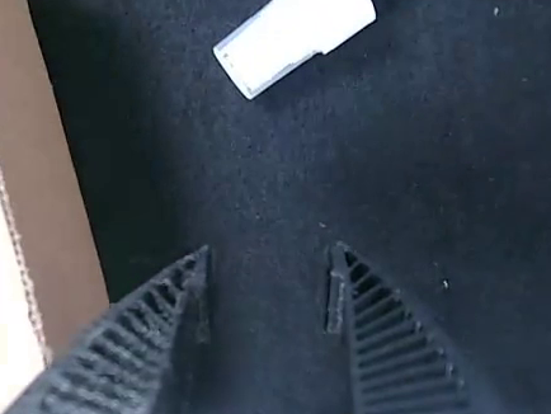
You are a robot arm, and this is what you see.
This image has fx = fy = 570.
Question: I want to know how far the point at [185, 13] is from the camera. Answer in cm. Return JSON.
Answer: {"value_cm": 17.7}

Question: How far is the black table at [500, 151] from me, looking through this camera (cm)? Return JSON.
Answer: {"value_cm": 17.0}

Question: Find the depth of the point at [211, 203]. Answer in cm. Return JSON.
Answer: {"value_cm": 17.5}

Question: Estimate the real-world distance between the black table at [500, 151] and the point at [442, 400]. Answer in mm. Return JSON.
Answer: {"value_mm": 100}

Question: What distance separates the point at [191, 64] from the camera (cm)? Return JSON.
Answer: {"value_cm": 17.6}

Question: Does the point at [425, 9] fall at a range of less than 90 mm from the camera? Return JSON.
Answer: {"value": false}

